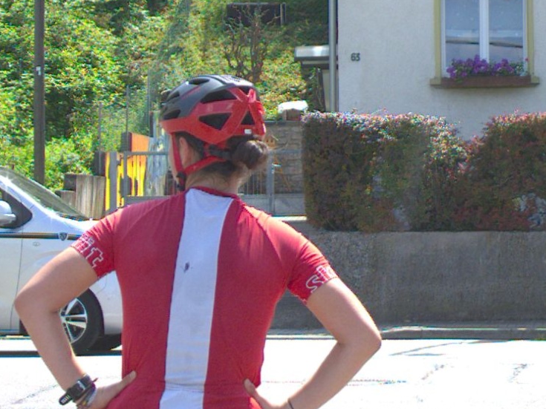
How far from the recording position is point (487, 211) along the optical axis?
1196 inches

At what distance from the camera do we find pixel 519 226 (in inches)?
1200

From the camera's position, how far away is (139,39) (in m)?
51.2

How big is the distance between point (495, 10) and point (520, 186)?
648 cm

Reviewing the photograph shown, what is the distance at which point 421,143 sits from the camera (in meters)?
30.4

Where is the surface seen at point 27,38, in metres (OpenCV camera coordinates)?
(-4.65, -3.12, 48.19)

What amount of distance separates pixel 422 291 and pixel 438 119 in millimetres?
2054

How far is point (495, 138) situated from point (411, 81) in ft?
4.66

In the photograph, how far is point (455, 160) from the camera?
99.4ft

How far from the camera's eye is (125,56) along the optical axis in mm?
49466

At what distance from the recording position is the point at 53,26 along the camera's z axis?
48.8 metres

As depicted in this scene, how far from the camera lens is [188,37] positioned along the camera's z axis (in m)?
58.9

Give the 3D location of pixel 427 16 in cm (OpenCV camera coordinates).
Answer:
(217, -262, 3575)

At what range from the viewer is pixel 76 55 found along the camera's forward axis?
1902 inches

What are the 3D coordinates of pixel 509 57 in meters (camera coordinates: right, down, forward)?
(3.34, -2.06, 35.91)
